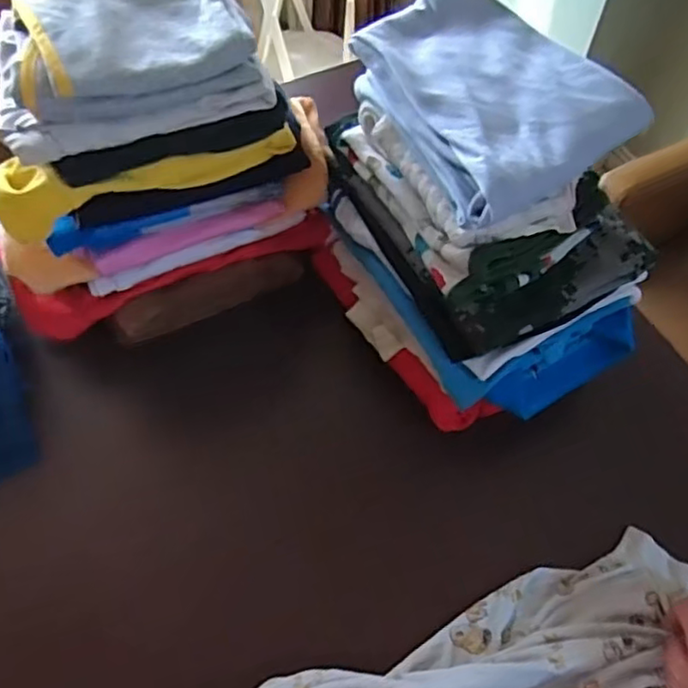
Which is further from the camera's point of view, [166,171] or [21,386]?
[21,386]

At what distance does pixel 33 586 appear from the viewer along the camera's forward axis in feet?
2.604

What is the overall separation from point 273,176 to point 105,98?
188 mm

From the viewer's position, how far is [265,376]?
0.952 m

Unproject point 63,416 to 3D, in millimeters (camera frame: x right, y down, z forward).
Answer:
(-364, 94, 855)

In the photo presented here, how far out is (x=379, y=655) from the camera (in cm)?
88.7

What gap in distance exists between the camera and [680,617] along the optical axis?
0.567m

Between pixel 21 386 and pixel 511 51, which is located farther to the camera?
pixel 21 386

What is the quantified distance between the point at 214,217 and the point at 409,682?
0.484 meters

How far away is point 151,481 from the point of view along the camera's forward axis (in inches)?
35.67

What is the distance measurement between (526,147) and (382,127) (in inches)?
5.16

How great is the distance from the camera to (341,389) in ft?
3.126

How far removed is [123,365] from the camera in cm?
89.6

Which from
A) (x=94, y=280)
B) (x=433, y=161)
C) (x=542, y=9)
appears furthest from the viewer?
(x=542, y=9)

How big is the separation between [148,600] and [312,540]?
0.231 metres

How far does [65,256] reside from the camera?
665 millimetres

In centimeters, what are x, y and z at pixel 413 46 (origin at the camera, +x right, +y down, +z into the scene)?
(6.0, -25.9, 57.0)

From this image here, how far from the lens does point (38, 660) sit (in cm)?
76.5

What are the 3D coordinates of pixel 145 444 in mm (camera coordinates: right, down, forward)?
(-274, 139, 908)

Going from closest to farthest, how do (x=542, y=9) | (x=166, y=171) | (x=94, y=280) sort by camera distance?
(x=166, y=171) → (x=94, y=280) → (x=542, y=9)

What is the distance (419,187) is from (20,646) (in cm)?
67.9

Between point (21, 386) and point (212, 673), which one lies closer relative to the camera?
point (21, 386)

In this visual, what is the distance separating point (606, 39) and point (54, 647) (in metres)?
1.988
